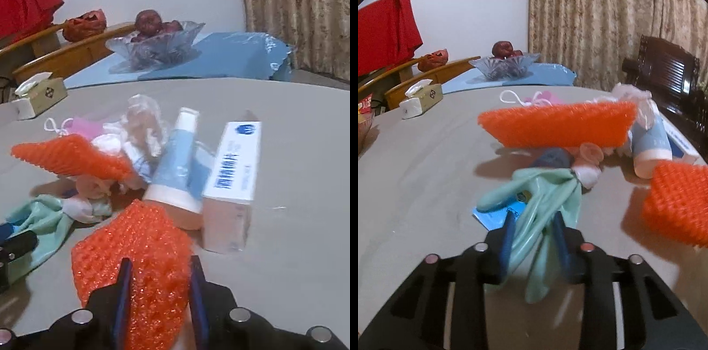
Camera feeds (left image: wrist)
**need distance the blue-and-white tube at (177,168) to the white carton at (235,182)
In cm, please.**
4.2 centimeters

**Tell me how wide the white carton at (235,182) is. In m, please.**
0.031 meters

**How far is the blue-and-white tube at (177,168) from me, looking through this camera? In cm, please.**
18.9 centimeters

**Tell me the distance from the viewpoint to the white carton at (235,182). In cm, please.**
16.9 centimeters

